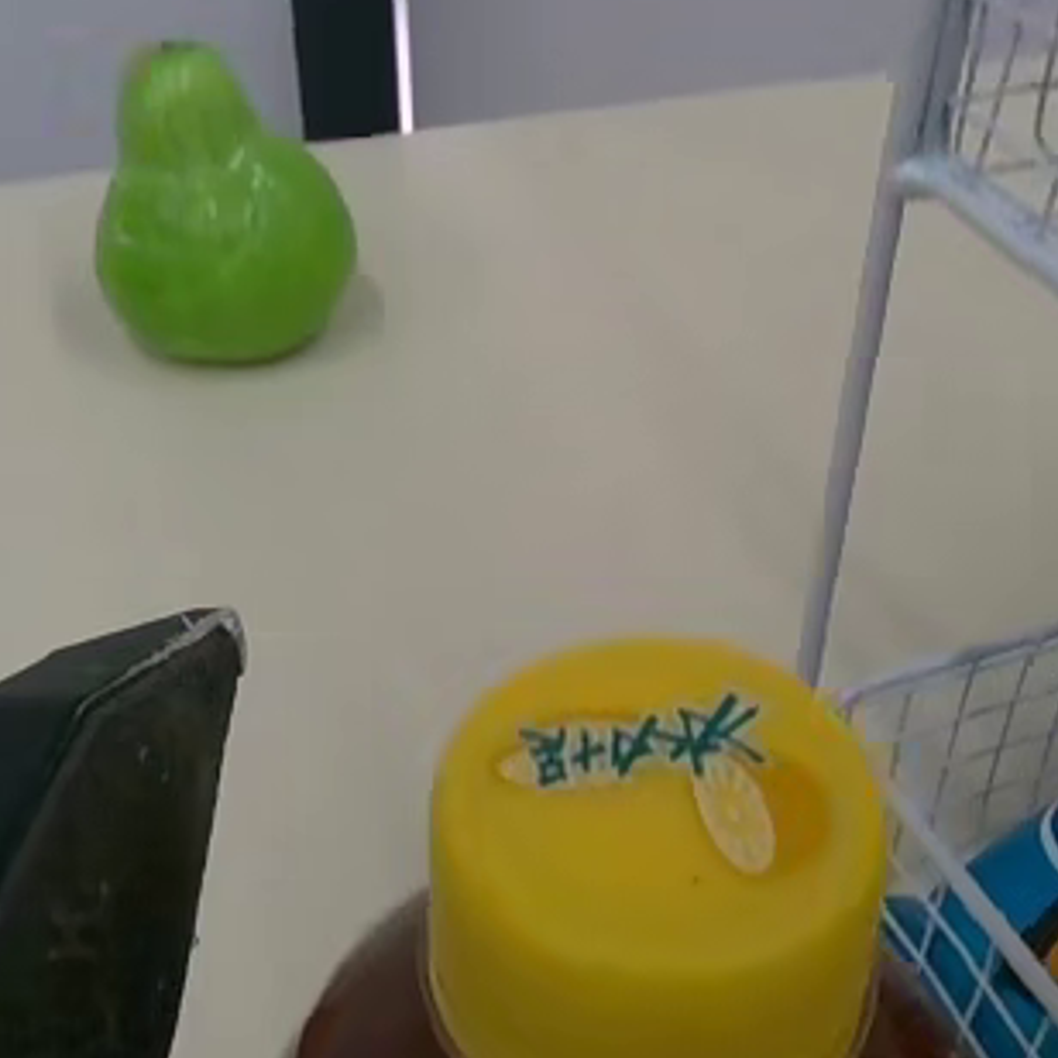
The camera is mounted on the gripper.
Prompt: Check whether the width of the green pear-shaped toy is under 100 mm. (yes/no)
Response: yes

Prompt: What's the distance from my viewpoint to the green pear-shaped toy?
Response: ~373 mm

